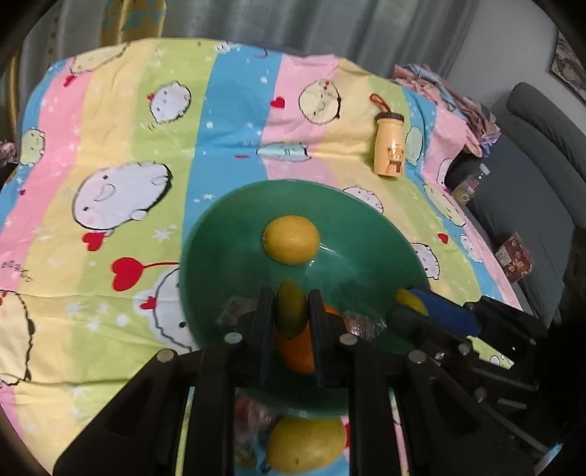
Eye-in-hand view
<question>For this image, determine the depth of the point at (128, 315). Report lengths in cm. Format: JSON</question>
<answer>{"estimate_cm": 16.0}</answer>
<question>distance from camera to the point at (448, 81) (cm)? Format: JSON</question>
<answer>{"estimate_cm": 83.4}</answer>
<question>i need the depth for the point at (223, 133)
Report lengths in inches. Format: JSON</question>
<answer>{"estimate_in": 14.3}</answer>
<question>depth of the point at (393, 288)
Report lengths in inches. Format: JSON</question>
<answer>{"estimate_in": 8.5}</answer>
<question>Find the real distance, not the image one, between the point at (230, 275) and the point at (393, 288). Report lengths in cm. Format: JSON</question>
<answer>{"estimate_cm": 16.6}</answer>
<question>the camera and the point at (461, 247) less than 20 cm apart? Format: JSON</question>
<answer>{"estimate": false}</answer>
